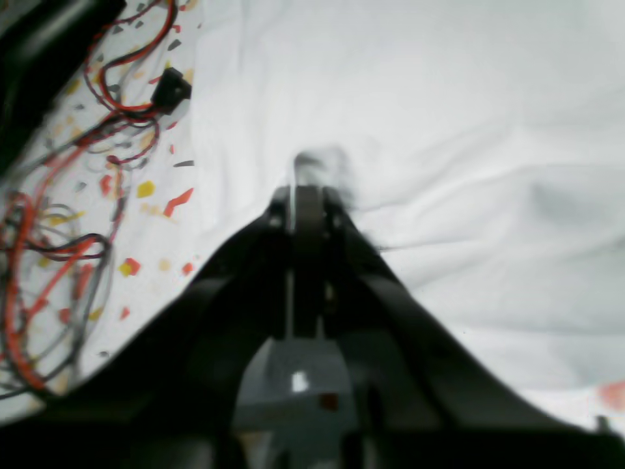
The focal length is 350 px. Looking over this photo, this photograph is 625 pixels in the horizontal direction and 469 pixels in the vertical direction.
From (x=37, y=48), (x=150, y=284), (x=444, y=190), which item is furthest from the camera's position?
(x=37, y=48)

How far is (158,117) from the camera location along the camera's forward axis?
0.225 meters

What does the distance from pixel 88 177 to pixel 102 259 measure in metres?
0.066

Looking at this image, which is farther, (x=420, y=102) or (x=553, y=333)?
(x=420, y=102)

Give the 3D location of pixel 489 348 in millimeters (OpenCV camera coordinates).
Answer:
(60, 39, 121)

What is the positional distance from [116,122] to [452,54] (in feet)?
0.697

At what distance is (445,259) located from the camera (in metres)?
0.136

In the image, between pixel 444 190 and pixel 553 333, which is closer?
pixel 553 333

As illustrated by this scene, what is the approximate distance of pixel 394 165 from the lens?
0.157 metres

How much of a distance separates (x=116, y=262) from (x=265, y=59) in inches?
5.70

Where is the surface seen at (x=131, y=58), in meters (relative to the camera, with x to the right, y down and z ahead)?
(-0.134, -0.130, 0.258)

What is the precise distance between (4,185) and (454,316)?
321 mm

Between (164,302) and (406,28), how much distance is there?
0.184 metres

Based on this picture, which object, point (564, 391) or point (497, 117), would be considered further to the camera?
point (497, 117)

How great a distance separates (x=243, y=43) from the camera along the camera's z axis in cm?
22.0

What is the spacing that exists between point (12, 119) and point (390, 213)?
0.918ft

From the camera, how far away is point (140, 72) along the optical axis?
0.247 meters

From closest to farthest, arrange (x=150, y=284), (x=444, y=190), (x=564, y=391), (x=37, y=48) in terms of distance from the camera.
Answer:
(x=564, y=391), (x=444, y=190), (x=150, y=284), (x=37, y=48)

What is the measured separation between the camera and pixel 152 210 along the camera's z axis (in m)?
0.199

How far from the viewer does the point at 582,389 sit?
0.109m

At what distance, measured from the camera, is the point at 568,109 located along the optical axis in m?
0.140

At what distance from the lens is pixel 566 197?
0.129m

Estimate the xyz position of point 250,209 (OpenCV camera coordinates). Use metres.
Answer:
(-0.031, -0.012, 0.175)
